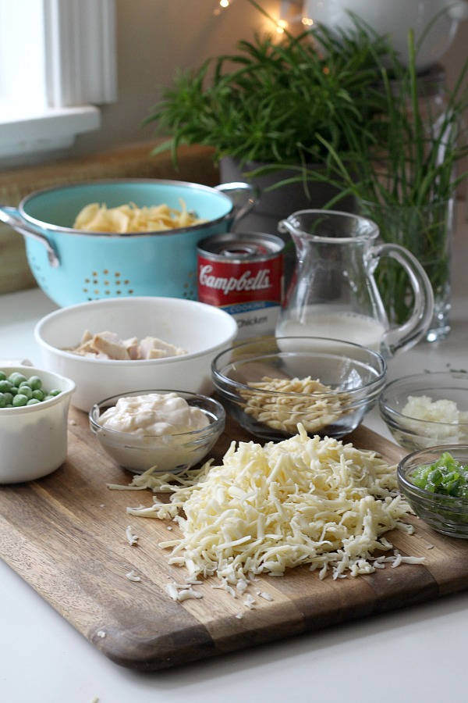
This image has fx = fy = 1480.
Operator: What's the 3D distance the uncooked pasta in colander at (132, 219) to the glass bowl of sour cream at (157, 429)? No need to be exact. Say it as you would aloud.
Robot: One foot.
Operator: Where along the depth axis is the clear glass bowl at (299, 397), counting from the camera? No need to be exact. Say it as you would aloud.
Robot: Four feet.
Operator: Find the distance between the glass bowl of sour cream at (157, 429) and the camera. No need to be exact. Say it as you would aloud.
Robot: Four feet.
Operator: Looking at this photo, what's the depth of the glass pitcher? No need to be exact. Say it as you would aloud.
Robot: Four feet.
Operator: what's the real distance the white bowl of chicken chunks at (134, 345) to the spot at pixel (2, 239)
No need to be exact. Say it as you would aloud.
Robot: One foot.
